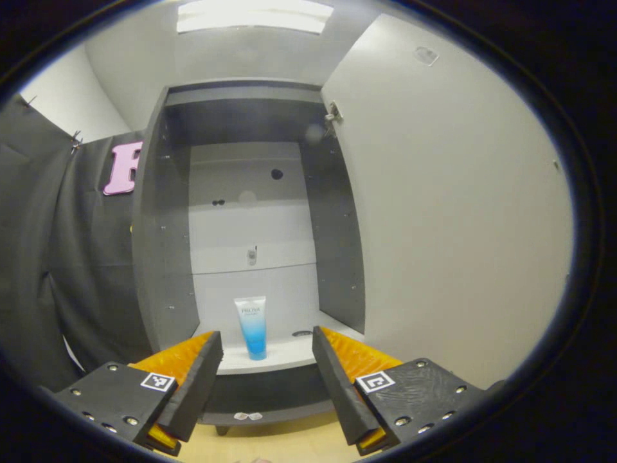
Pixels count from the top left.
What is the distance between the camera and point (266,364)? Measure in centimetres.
~27.7 cm.

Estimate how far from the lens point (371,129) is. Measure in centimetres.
~29.3 cm.

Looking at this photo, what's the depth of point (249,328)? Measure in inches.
~11.9 in.

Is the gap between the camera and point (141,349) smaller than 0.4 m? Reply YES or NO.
NO.

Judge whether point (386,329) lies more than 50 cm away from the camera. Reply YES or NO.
NO.

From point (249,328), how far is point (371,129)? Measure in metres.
~0.428 m.

